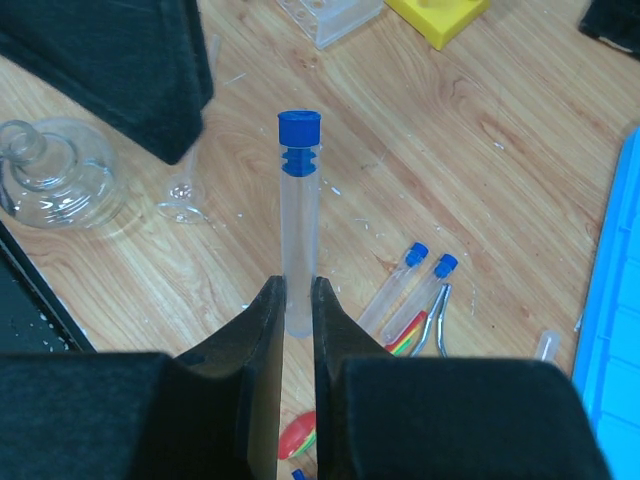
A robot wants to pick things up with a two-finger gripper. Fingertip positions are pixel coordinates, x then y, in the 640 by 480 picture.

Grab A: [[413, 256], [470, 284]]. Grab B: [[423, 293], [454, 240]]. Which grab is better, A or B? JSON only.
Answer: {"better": "B", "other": "blocked"}

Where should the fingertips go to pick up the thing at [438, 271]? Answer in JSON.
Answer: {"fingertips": [[432, 290], [454, 247]]}

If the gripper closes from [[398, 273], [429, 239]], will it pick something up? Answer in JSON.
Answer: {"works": true}

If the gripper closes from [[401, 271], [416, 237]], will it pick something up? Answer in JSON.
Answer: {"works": true}

